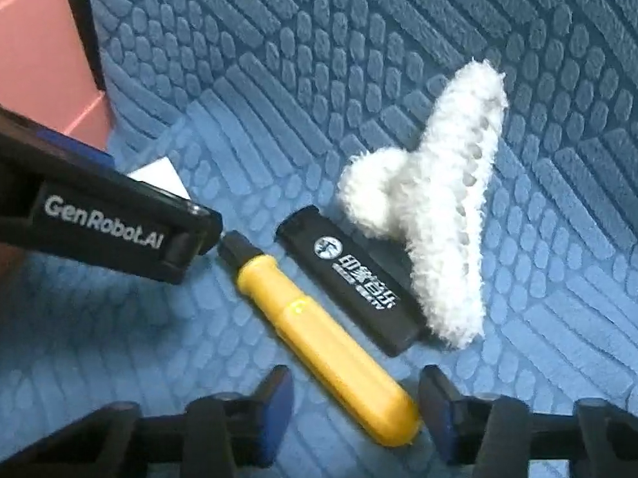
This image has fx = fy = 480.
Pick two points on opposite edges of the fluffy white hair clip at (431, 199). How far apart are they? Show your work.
True size ≈ 5.7 cm
Endpoints: (338, 190), (483, 205)
Size in the image = √((483 − 338)² + (205 − 190)²) = 146 px
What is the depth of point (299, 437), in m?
0.159
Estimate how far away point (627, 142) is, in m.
0.146
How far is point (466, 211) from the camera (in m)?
0.164
